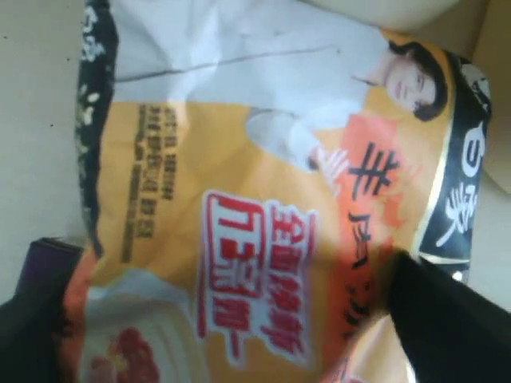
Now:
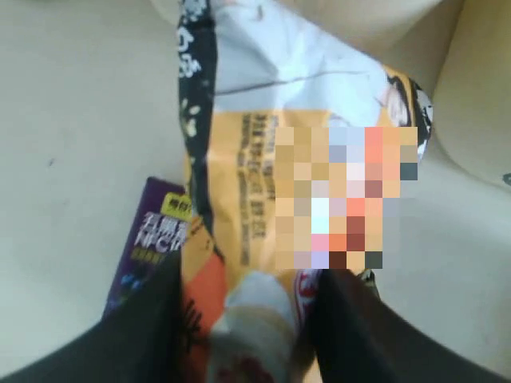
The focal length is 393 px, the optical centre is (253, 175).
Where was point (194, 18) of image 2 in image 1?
moved
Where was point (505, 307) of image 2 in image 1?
out of view
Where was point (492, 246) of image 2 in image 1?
out of view
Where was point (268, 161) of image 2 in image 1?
moved
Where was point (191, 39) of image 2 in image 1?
moved
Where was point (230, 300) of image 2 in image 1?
moved
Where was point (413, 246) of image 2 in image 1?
hidden
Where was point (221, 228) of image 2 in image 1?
moved
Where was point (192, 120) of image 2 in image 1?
moved
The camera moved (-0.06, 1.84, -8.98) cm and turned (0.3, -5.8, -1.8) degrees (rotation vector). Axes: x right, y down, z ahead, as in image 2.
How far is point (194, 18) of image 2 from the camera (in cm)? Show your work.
In image 1: it moved, so can't triangulate
Depth ≈ 8.4 cm
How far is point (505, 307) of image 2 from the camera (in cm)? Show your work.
In image 1: out of view, so can't triangulate
Depth ≈ 24.9 cm
